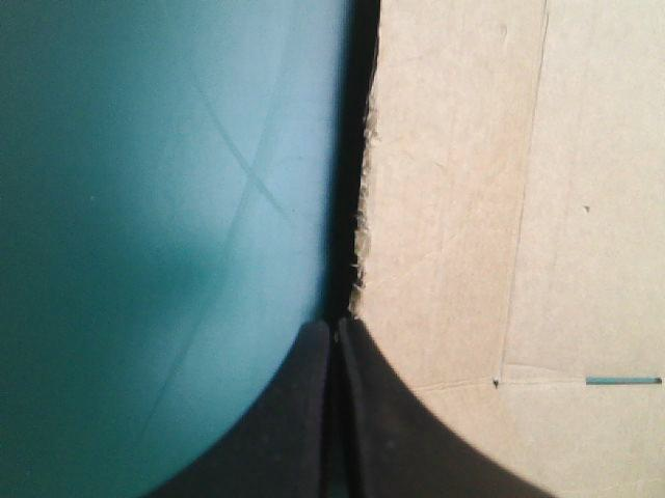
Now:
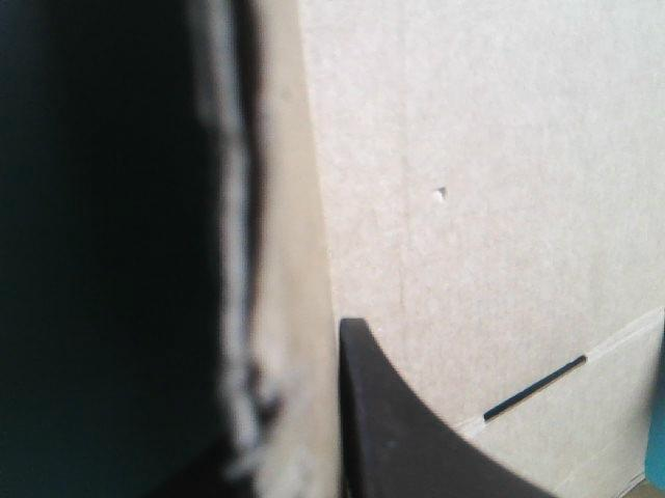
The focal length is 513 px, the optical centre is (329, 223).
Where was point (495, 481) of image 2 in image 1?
on the gripper
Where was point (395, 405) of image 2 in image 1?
on the gripper
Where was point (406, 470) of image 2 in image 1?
on the gripper
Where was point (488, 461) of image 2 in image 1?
on the gripper
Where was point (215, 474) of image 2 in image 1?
on the gripper
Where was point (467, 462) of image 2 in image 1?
on the gripper
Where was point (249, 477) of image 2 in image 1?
on the gripper
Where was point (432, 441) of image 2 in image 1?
on the gripper
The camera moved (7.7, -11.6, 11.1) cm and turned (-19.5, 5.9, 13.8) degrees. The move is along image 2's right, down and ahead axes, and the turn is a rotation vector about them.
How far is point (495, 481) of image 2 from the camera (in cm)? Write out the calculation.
In image 1: it moves with the camera, so can't triangulate
Depth by eye ≈ 6.0 cm
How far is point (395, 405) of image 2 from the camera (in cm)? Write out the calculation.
In image 1: it moves with the camera, so can't triangulate
Depth by eye ≈ 8.1 cm
